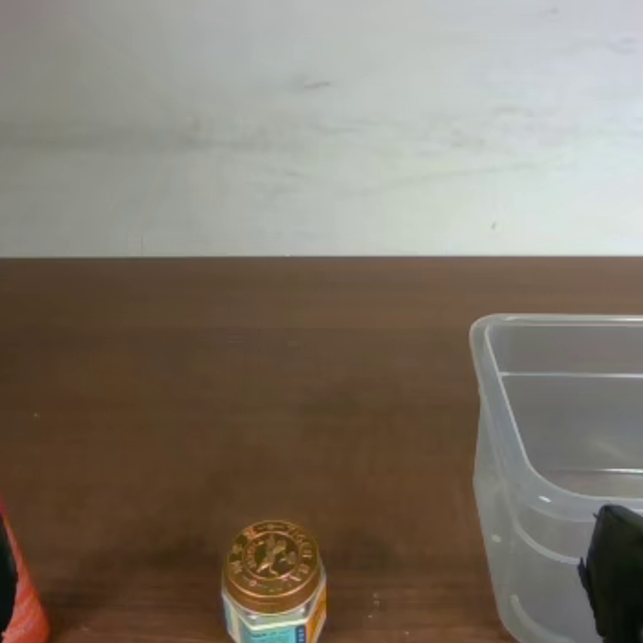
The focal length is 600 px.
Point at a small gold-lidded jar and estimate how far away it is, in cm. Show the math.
Location: (273, 568)
Endpoints: (222, 589), (325, 589)
Size in the image = 325 - 222 = 103 px
Actual size ≈ 4.2 cm
Distance = focal length * actual size / size in the image = 600 * 4.2 / 103 = 24.5 cm
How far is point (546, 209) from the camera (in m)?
0.606
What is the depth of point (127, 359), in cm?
47.7
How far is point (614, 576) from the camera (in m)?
0.087
